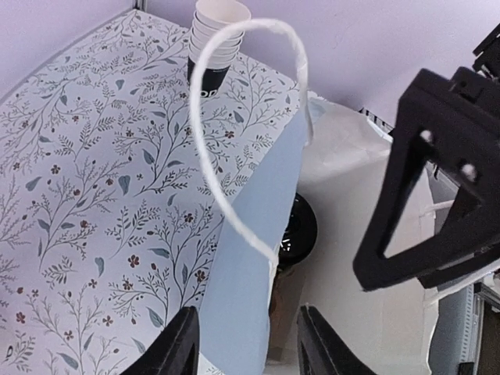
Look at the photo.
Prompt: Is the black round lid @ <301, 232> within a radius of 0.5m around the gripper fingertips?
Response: Yes

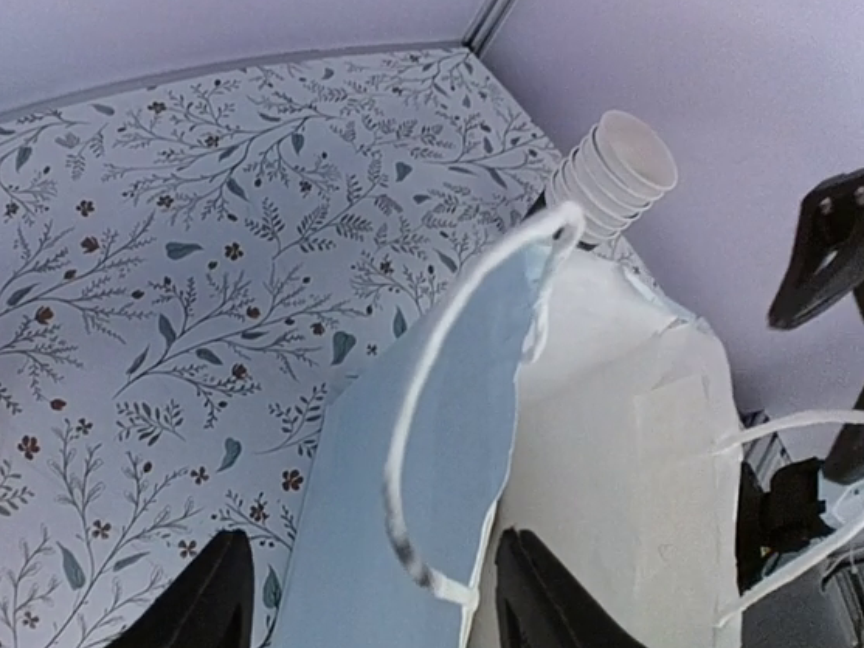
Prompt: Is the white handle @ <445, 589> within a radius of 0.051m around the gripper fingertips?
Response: Yes

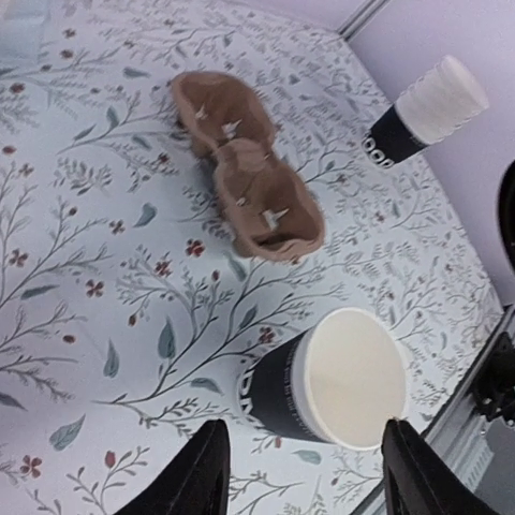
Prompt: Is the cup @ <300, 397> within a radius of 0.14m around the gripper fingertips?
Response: Yes

